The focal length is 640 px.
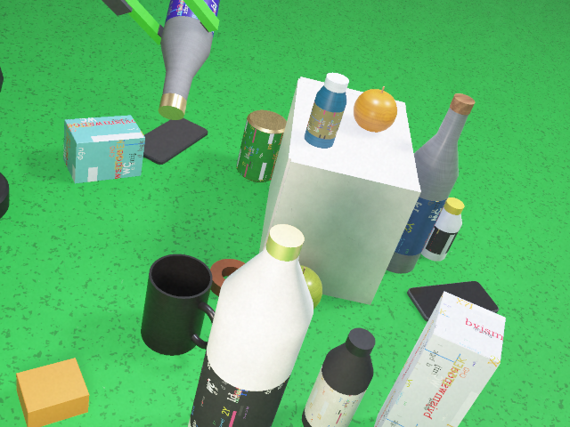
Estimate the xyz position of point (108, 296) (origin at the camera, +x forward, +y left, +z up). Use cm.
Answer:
(85.3, 23.6, -11.1)

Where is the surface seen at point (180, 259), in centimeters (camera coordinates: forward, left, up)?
(79.9, 13.1, -5.7)

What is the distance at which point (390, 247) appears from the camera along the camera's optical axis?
89.1 centimetres

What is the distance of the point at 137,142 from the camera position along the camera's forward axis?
1.03m

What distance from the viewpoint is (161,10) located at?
1.65m

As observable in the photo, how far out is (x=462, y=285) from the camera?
1.03 metres

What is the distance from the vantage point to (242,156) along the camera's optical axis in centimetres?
112.4

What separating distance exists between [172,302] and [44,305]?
19.2cm

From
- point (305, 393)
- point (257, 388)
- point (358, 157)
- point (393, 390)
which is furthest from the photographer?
point (358, 157)

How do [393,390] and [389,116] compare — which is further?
[389,116]

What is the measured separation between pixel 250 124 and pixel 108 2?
39.5 centimetres

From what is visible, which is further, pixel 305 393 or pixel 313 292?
pixel 313 292

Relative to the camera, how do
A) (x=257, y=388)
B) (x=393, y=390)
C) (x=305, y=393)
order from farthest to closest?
1. (x=305, y=393)
2. (x=393, y=390)
3. (x=257, y=388)

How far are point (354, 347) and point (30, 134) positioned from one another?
2.356 feet

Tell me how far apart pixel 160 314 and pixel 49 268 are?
0.686 feet

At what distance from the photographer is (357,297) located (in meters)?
0.95

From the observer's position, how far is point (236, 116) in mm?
1309

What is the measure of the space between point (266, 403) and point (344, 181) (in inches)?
12.74

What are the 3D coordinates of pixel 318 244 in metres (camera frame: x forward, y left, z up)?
(0.896, -0.047, -0.043)

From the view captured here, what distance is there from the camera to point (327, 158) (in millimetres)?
845

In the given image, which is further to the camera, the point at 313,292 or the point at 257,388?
the point at 313,292

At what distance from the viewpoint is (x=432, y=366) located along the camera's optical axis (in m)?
0.64

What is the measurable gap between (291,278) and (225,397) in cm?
14.8
